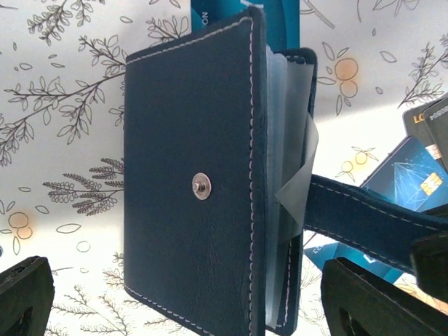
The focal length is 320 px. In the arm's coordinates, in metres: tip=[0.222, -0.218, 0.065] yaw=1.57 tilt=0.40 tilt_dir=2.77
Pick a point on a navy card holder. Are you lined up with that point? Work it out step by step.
Navy card holder: at (193, 184)
Going straight down, the gripper lands at: (182, 257)
Gap right in the picture ~ 0.004 m
Gap up in the picture ~ 0.025 m
Picture right, in the arm's axes = (cos(yaw), sin(yaw)) = (cos(1.57), sin(1.57)) = (0.001, 1.000)
Picture up, in the arm's axes = (-sin(yaw), cos(yaw)) = (-1.000, 0.001)
Move = gap right * picture right + gap up * picture up = 0.004 * (0.001, 1.000) + 0.025 * (-1.000, 0.001) = (-0.025, 0.004) m
Goal = tip + move = (0.222, -0.218) + (-0.025, 0.004) = (0.197, -0.214) m
Length of the move = sqrt((-0.025)**2 + 0.004**2) = 0.025 m
Lined up (within 0.02 m)? 0.025 >= 0.02, so no
